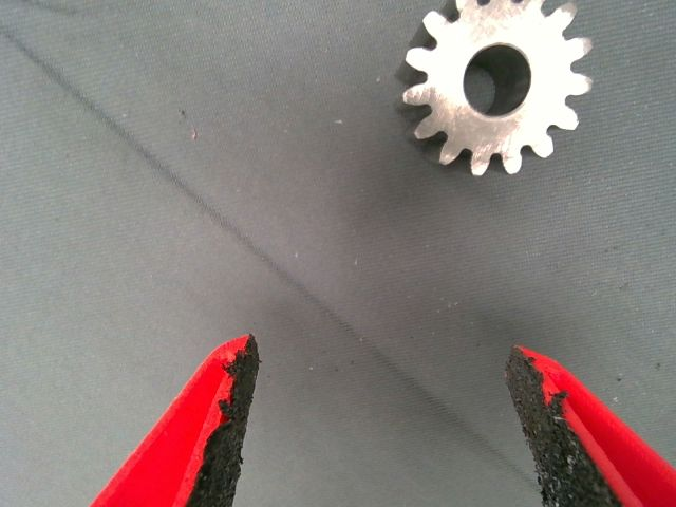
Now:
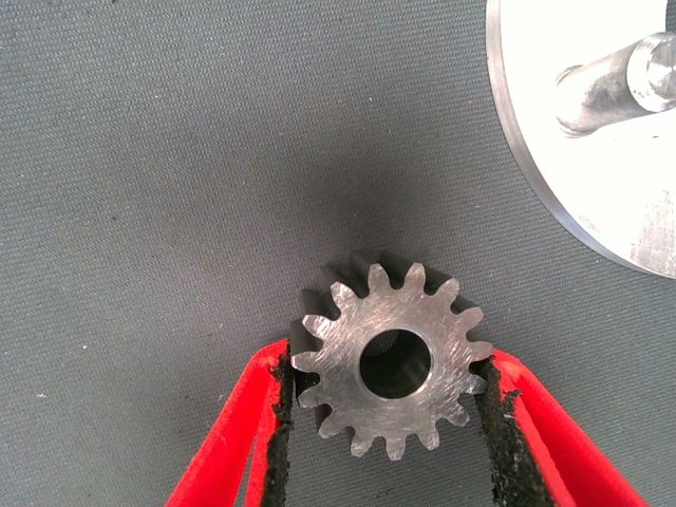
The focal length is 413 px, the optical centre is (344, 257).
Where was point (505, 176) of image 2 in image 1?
out of view
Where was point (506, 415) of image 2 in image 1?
on the gripper
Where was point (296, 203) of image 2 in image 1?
out of view
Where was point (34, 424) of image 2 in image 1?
[330, 145]
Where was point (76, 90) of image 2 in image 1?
out of view
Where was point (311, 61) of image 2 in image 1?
out of view
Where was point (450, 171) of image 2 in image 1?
out of view
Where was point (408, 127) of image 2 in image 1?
out of view
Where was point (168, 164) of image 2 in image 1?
out of view
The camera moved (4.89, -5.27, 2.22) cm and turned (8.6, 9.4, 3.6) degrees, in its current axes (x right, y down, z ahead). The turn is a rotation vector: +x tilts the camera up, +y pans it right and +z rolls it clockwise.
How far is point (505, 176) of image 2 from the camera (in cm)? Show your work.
Same point in image 1: out of view, so can't triangulate
Depth by eye ≈ 10.8 cm
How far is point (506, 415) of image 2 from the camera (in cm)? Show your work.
Same point in image 1: it moves with the camera, so can't triangulate
Depth by eye ≈ 7.6 cm
